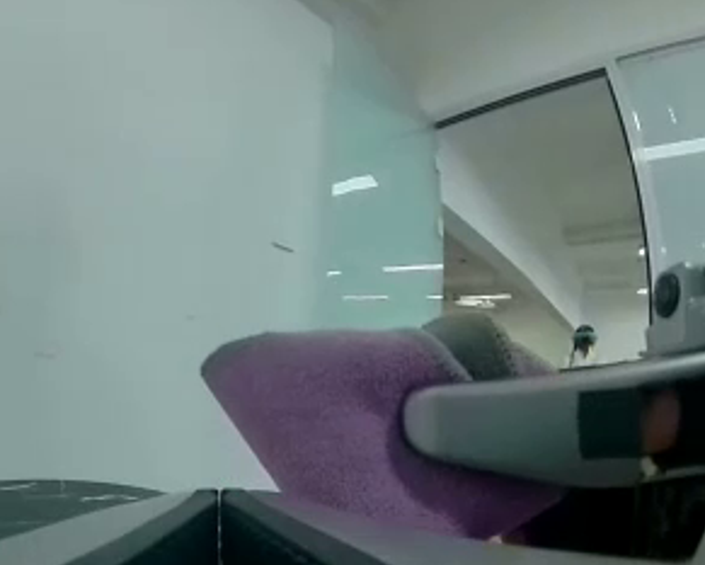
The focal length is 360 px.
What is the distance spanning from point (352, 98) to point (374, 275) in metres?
0.696

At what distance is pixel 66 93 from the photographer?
2.115 ft

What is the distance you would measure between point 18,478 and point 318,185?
1202 millimetres

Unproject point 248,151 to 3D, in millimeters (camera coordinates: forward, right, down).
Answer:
(1041, -290, -396)

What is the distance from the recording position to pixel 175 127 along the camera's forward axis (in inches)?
34.20

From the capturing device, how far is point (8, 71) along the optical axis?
533 mm

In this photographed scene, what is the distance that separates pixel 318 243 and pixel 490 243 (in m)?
2.127

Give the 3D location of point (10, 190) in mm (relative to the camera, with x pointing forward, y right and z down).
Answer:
(546, -700, -224)

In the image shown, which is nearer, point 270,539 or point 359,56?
point 270,539

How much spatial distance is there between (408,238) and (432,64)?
43.43 inches

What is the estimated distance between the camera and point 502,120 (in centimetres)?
221.7

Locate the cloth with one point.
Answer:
[330,418]

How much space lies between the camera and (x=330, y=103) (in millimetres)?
1327

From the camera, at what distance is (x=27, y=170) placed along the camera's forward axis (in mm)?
576

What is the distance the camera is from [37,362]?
567mm

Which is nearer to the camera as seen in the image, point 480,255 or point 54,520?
point 54,520

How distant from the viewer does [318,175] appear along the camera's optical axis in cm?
123.4

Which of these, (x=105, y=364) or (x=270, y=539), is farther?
(x=105, y=364)
